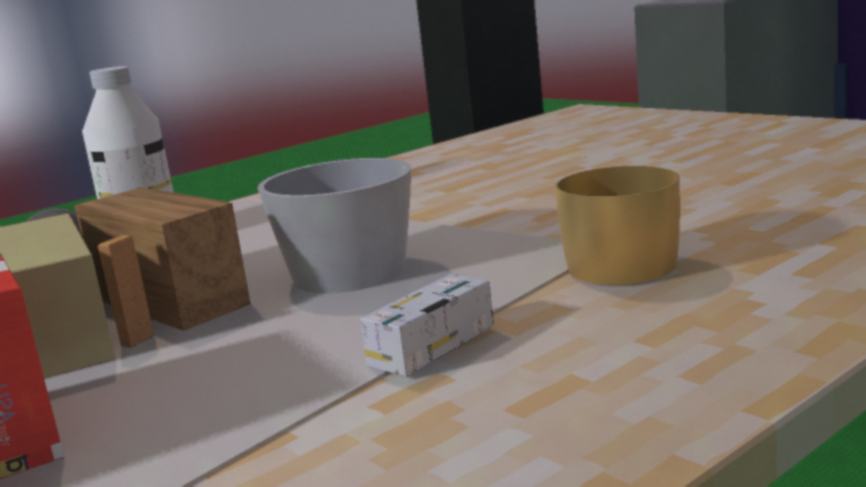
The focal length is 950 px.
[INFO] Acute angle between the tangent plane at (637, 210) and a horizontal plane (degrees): 89 degrees
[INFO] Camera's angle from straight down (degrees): 73 degrees
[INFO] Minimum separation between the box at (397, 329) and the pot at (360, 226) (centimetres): 8.4 centimeters
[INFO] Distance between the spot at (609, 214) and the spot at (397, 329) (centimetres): 16.2 centimeters
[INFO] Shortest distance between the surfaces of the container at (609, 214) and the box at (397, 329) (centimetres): 8.1 centimeters
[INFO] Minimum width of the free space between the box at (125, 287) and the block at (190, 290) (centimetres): 1.5 centimeters
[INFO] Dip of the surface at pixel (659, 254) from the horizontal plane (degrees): 83 degrees
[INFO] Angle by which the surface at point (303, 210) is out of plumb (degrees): 9 degrees
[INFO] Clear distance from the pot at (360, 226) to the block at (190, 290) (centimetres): 2.3 centimeters
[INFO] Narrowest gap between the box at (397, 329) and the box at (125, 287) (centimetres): 16.2 centimeters
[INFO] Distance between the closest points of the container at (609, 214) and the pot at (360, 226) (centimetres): 9.9 centimeters
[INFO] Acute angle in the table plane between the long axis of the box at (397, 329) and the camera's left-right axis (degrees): 49 degrees
